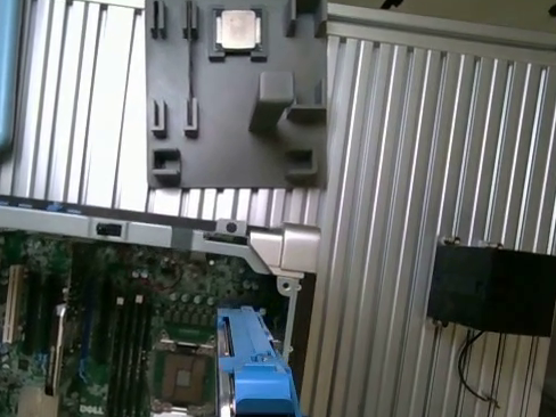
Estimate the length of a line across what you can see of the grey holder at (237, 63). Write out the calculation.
True span ≈ 19.9 cm
Opposite edges: (147, 88), (326, 88)
Apparent span = 326 - 147 = 179 px
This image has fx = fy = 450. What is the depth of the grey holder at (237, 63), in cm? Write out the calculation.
Distance = focal length · true span / apparent span = 450 · 19.9 / 179 = 50.0 cm
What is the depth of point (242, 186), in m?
0.519
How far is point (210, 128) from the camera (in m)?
0.514
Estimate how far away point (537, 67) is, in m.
0.527
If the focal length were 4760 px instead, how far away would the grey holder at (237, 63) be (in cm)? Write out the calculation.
Distance = focal length · true span / apparent span = 4760 · 19.9 / 179 = 529.2 cm
